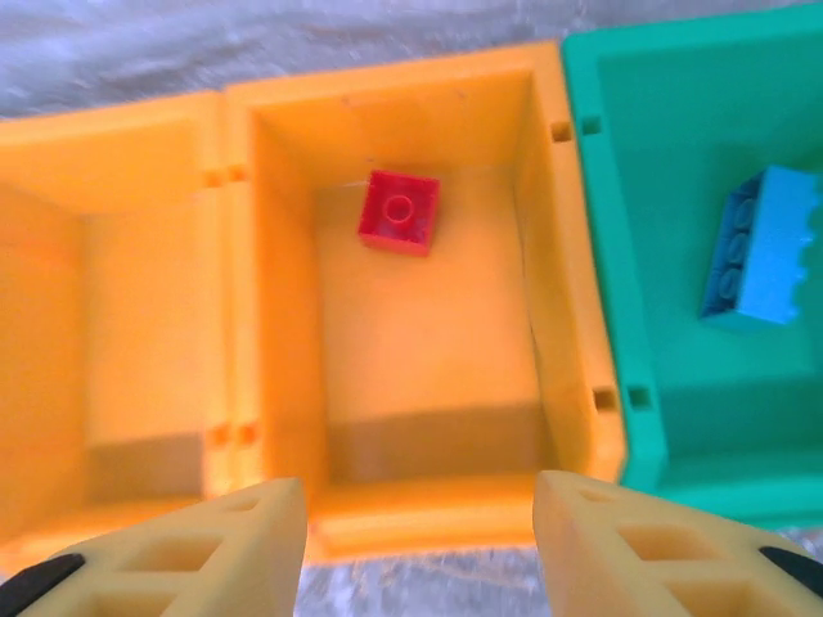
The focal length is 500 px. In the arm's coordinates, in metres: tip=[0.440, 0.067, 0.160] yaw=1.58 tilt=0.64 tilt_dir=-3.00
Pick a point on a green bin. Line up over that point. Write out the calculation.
Green bin: pixel (670, 129)
Spot straight below the gripper: (447, 444)
Gap right in the picture ≈ 0.103 m
Gap up in the picture ≈ 0.135 m
Picture right, in the arm's axes = (cos(yaw), sin(yaw)) = (cos(1.58), sin(1.58)) = (-0.009, 1.000)
Picture up, in the arm's axes = (-sin(yaw), cos(yaw)) = (-1.000, -0.009)
Move = gap right × picture right + gap up × picture up = 0.103 × (-0.009, 1.000) + 0.135 × (-1.000, -0.009) = (-0.136, 0.102) m
New position = tip + move = (0.440, 0.067) + (-0.136, 0.102) = (0.304, 0.169) m
Distance to move = √((-0.136)² + 0.102²) = 0.170 m
Lined up before moving (within 0.02 m)? 0.170 ≥ 0.02, so no
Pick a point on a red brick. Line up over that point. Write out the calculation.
Red brick: pixel (399, 211)
Spot straight below the gripper: (447, 444)
Gap right in the picture ≈ -0.018 m
Gap up in the picture ≈ 0.104 m
Picture right, in the arm's axes = (cos(yaw), sin(yaw)) = (cos(1.58), sin(1.58)) = (-0.009, 1.000)
Picture up, in the arm's axes = (-sin(yaw), cos(yaw)) = (-1.000, -0.009)
Move = gap right × picture right + gap up × picture up = -0.018 × (-0.009, 1.000) + 0.104 × (-1.000, -0.009) = (-0.104, -0.019) m
New position = tip + move = (0.440, 0.067) + (-0.104, -0.019) = (0.336, 0.048) m
Distance to move = √((-0.104)² + (-0.019)²) = 0.106 m
Lined up before moving (within 0.02 m)? 0.106 ≥ 0.02, so no
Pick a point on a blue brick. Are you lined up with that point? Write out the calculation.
Blue brick: pixel (763, 247)
Spot straight below the gripper: (447, 444)
Gap right in the picture ≈ 0.130 m
Gap up in the picture ≈ 0.077 m
Picture right, in the arm's axes = (cos(yaw), sin(yaw)) = (cos(1.58), sin(1.58)) = (-0.009, 1.000)
Picture up, in the arm's axes = (-sin(yaw), cos(yaw)) = (-1.000, -0.009)
Move = gap right × picture right + gap up × picture up = 0.130 × (-0.009, 1.000) + 0.077 × (-1.000, -0.009) = (-0.078, 0.129) m
New position = tip + move = (0.440, 0.067) + (-0.078, 0.129) = (0.362, 0.196) m
Distance to move = √((-0.078)² + 0.129²) = 0.151 m
Lined up (within 0.02 m)? 0.151 ≥ 0.02, so no
